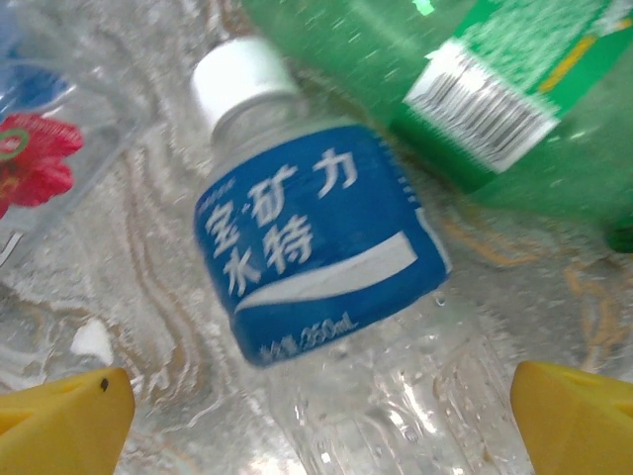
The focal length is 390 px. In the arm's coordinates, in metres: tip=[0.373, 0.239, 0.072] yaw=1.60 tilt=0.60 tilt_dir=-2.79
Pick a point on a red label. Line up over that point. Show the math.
Red label: pixel (36, 142)
Spot straight below the gripper: (351, 348)
Gap right in the picture ≈ -0.105 m
Gap up in the picture ≈ 0.076 m
Picture right, in the arm's axes = (cos(yaw), sin(yaw)) = (cos(1.60), sin(1.60)) = (-0.029, 1.000)
Picture up, in the arm's axes = (-sin(yaw), cos(yaw)) = (-1.000, -0.029)
Move = gap right × picture right + gap up × picture up = -0.105 × (-0.029, 1.000) + 0.076 × (-1.000, -0.029) = (-0.073, -0.107) m
Goal = tip + move = (0.373, 0.239) + (-0.073, -0.107) = (0.300, 0.132) m
Length of the move = √((-0.073)² + (-0.107)²) = 0.130 m
Lined up before the move (within 0.02 m)? 0.130 ≥ 0.02, so no
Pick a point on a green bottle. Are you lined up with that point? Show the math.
Green bottle: pixel (508, 93)
Spot straight below the gripper: (351, 348)
Gap right in the picture ≈ 0.046 m
Gap up in the picture ≈ 0.066 m
Picture right, in the arm's axes = (cos(yaw), sin(yaw)) = (cos(1.60), sin(1.60)) = (-0.029, 1.000)
Picture up, in the arm's axes = (-sin(yaw), cos(yaw)) = (-1.000, -0.029)
Move = gap right × picture right + gap up × picture up = 0.046 × (-0.029, 1.000) + 0.066 × (-1.000, -0.029) = (-0.067, 0.044) m
Goal = tip + move = (0.373, 0.239) + (-0.067, 0.044) = (0.306, 0.283) m
Length of the move = √((-0.067)² + 0.044²) = 0.080 m
Lined up (within 0.02 m)? 0.080 ≥ 0.02, so no
